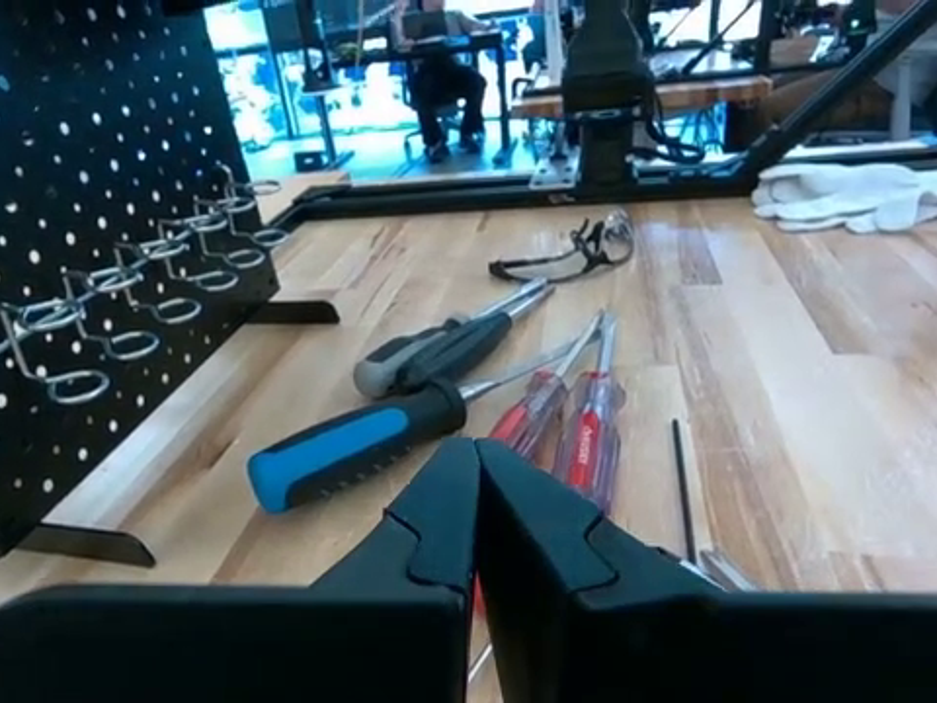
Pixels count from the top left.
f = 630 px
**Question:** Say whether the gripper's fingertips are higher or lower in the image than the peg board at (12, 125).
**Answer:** Lower

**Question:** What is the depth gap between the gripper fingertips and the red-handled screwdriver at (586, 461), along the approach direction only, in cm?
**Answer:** 18.9 cm

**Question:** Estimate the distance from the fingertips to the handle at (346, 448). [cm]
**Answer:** 22.9 cm

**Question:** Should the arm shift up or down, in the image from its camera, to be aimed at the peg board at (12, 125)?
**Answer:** Up

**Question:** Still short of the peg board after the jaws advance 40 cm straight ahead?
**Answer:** Nope

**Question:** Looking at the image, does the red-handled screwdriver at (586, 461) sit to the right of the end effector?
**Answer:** Yep

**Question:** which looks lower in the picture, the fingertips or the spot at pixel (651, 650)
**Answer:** The spot at pixel (651, 650)

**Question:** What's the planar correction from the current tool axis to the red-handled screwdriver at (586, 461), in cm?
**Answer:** Right 7.7 cm; down 10.5 cm

